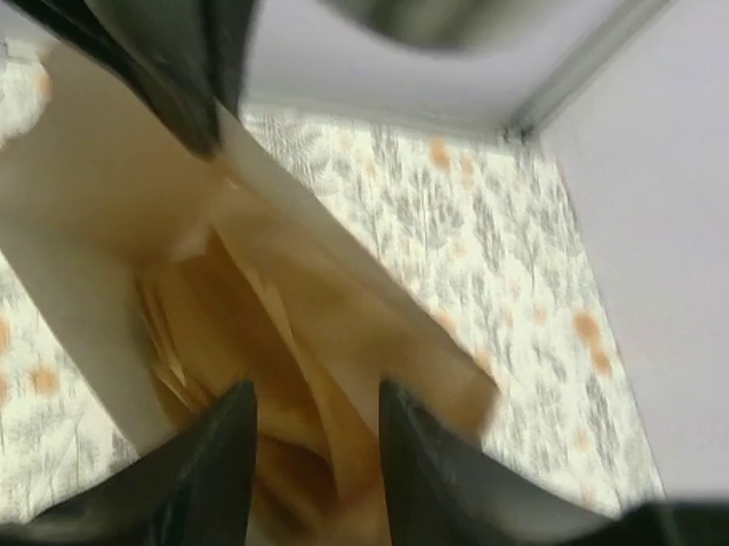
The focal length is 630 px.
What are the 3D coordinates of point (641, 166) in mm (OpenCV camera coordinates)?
(308, -118, 723)

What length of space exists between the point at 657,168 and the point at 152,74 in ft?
2.274

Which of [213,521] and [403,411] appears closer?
[213,521]

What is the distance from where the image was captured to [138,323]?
0.161 m

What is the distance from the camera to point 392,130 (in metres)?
0.732

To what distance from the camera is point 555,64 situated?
2.604 feet

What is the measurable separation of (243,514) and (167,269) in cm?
7.5

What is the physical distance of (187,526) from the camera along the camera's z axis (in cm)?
7.1

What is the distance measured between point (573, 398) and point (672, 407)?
0.337 ft

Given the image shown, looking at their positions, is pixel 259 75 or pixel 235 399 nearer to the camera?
pixel 235 399

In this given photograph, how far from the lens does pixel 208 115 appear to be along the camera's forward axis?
0.136 metres

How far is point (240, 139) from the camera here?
148mm

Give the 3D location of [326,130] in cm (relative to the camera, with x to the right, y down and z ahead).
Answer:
(-4.2, -15.5, 68.5)

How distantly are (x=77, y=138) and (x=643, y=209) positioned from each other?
682 mm

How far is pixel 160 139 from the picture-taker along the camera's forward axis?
154 millimetres

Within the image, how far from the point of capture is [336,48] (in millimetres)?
712

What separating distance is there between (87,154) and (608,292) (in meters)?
0.699

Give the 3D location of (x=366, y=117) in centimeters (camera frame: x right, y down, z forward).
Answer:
(0.1, -18.0, 73.7)

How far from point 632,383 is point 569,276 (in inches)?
5.45

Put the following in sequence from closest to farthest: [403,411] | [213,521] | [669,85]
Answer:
[213,521]
[403,411]
[669,85]

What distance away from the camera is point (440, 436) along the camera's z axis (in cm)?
9.9

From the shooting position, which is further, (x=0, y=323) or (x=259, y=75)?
(x=259, y=75)

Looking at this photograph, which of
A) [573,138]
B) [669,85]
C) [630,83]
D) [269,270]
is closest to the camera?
[269,270]
